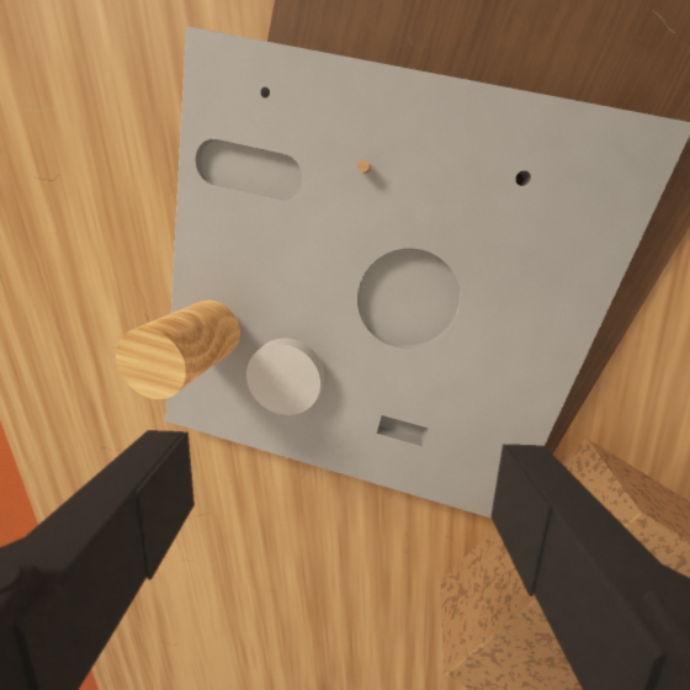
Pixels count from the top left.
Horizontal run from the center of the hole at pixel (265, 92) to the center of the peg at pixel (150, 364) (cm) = 12.1
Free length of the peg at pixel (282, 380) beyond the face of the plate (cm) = 1.0
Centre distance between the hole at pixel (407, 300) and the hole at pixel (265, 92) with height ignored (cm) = 11.7
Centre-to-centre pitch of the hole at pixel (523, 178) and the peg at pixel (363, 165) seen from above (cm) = 7.0
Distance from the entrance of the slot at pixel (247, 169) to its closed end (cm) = 0.5
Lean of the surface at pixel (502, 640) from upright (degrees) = 89
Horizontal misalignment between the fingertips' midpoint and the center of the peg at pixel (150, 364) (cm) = 9.7
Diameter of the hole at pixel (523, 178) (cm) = 0.6
